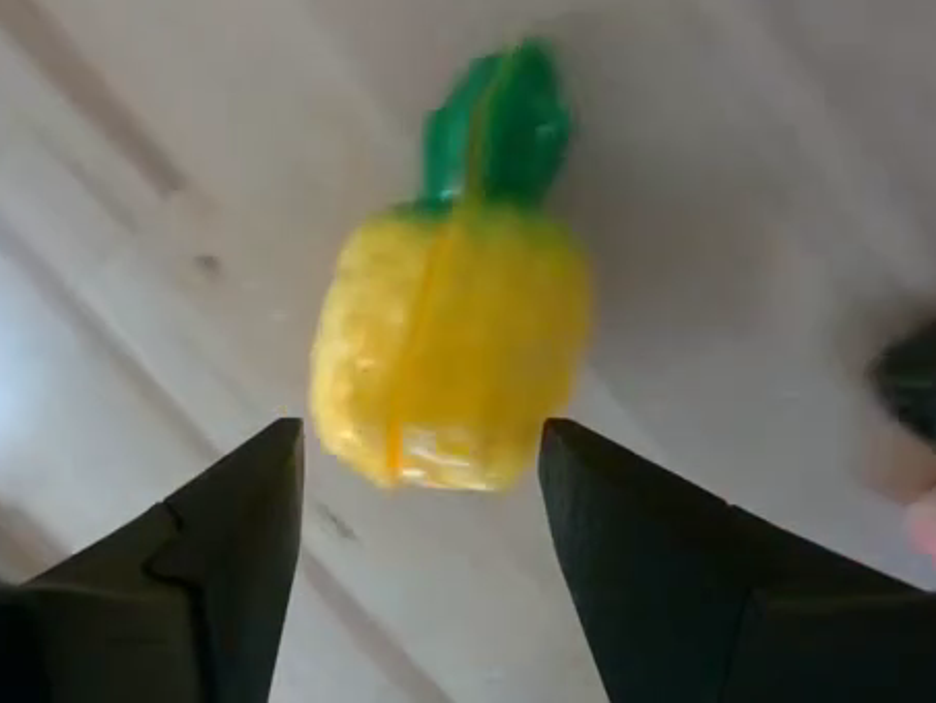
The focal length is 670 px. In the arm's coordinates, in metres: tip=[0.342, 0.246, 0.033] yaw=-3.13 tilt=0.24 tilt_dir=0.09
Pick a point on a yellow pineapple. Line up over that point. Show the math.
Yellow pineapple: at (453, 342)
Going straight down, the gripper lands at: (437, 451)
Error right in the image ≈ 0.001 m
Error up in the image ≈ 0.018 m
Image right, in the arm's axes = (cos(yaw), sin(yaw)) = (cos(-3.13), sin(-3.13)) = (-1.000, -0.012)
Image up, in the arm's axes = (-sin(yaw), cos(yaw)) = (0.012, -1.000)
Move = error right × image right + error up × image up = 0.001 × (-1.000, -0.012) + 0.018 × (0.012, -1.000) = (-0.001, -0.018) m
New position = tip + move = (0.342, 0.246) + (-0.001, -0.018) = (0.341, 0.228) m
Length of the move = √((-0.001)² + (-0.018)²) = 0.018 m
Lined up before the move (within 0.02 m)? 0.018 < 0.02, so yes
